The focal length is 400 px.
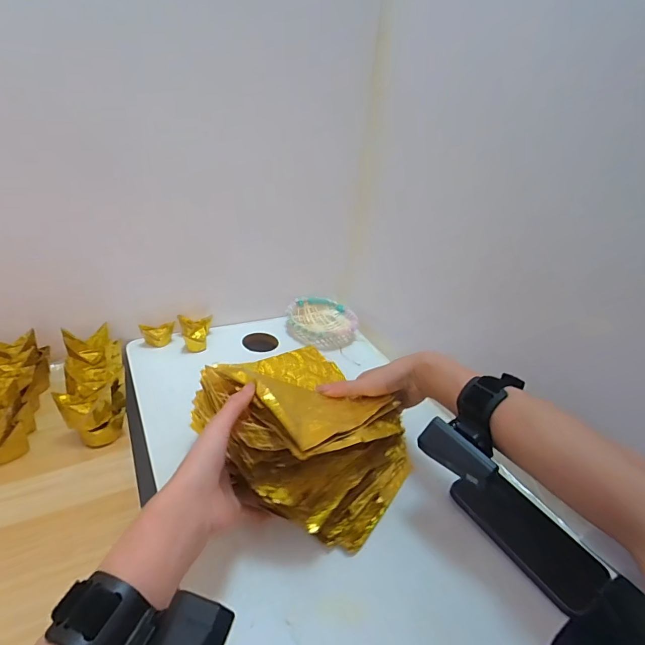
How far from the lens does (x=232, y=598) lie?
0.321 metres

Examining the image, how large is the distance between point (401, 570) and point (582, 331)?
0.272m

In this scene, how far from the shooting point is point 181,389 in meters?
0.571

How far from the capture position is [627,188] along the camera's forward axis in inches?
10.33

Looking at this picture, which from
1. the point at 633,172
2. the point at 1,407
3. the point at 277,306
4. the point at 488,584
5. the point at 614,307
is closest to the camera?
the point at 633,172

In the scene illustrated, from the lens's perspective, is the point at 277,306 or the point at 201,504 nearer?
the point at 201,504

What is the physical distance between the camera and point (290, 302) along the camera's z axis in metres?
0.724

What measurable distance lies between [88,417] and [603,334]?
1.692ft

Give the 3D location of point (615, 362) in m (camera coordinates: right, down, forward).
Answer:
(0.243, 0.033, 0.329)

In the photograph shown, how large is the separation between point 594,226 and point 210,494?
35.3cm

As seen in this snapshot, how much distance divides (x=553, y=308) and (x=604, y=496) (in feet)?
0.577

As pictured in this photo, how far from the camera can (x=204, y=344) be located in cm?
62.1

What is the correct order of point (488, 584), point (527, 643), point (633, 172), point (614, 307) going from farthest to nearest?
point (488, 584) → point (527, 643) → point (614, 307) → point (633, 172)

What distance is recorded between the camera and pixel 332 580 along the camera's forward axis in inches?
13.63

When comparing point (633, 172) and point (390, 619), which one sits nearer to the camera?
point (633, 172)

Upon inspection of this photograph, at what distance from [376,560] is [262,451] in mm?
160

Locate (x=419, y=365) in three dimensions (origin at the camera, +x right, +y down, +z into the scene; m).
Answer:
(0.100, 0.044, 0.411)

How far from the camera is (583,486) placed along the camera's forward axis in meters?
0.276

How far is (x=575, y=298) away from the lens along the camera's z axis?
342mm

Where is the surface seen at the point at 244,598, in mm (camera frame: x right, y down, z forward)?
(-64, 224, 321)

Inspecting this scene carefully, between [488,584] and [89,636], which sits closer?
[89,636]

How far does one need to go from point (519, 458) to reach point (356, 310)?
1.461 ft

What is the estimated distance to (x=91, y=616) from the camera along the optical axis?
21.2 cm
